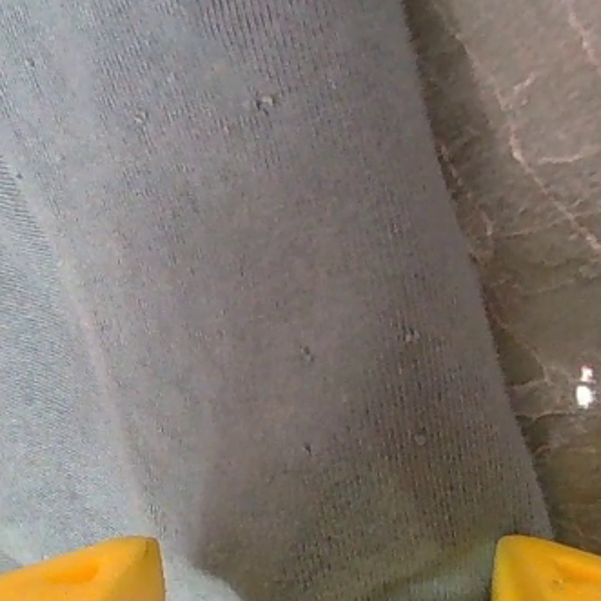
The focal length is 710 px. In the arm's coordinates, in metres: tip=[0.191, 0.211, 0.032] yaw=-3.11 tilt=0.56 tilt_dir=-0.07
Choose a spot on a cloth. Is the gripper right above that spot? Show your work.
Cloth: pixel (102, 253)
Going straight down, the gripper lands at: (327, 569)
Error right in the picture ≈ -0.034 m
Error up in the picture ≈ 0.039 m
Picture right, in the arm's axes = (cos(yaw), sin(yaw)) = (cos(-3.11), sin(-3.11)) = (-1.000, -0.032)
Picture up, in the arm's axes = (-sin(yaw), cos(yaw)) = (0.032, -1.000)
Move = error right * picture right + error up * picture up = -0.034 * (-1.000, -0.032) + 0.039 * (0.032, -1.000) = (0.035, -0.038) m
Target = tip + move = (0.191, 0.211) + (0.035, -0.038) = (0.226, 0.173) m
Length of the move = sqrt(0.035^2 + (-0.038)^2) = 0.052 m
Lined up (within 0.02 m)? 0.052 >= 0.02, so no
